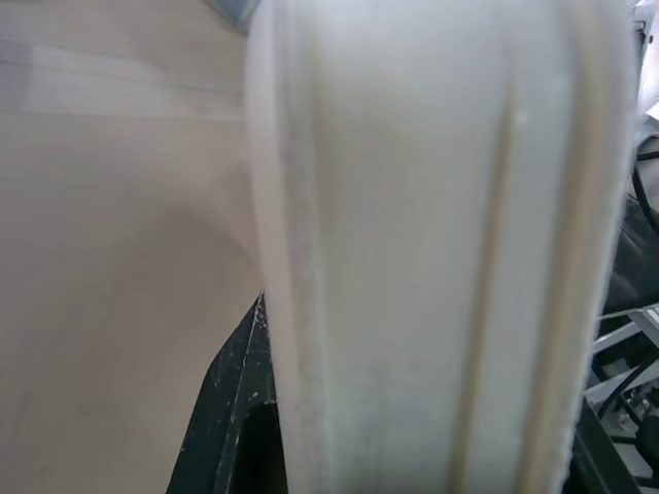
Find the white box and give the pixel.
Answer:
[432,237]

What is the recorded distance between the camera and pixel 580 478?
0.203 ft

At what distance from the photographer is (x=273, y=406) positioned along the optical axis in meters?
0.063

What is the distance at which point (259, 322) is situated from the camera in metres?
0.074

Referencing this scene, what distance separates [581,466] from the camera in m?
0.063

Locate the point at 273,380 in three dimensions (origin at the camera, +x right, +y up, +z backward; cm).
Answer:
(-0.9, -2.1, -6.5)

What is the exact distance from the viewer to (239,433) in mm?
59

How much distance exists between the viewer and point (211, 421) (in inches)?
2.40

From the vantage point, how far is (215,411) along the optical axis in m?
0.062

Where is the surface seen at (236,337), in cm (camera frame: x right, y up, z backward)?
(-1.7, -1.6, -7.2)

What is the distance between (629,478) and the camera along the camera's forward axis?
61mm
